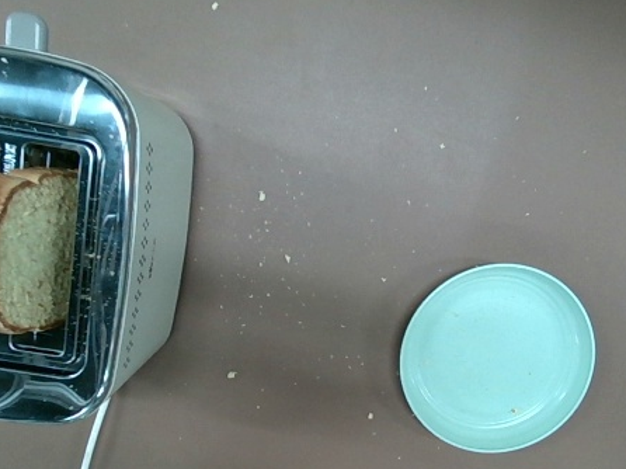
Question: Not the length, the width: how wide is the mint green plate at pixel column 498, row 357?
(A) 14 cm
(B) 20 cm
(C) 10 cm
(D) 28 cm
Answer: B

